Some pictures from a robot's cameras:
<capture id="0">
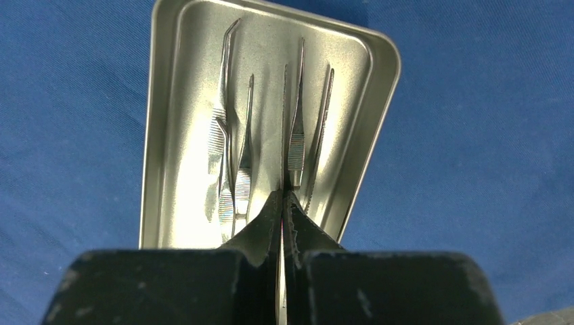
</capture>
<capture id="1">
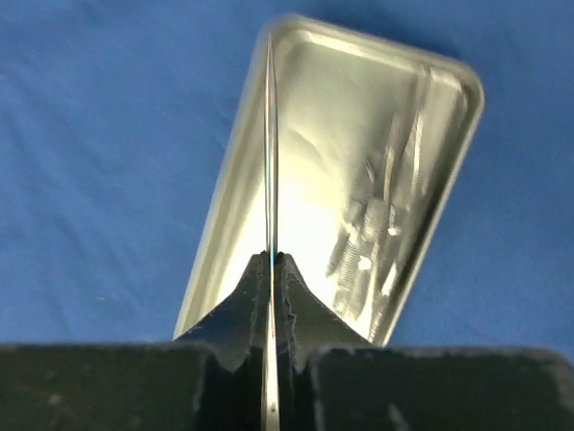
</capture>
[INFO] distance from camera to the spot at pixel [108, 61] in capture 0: 12.2 centimetres
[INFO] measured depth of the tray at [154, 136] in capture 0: 13.4 centimetres
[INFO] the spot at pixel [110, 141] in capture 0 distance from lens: 13.6 centimetres
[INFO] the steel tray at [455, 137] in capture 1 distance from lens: 18.8 centimetres
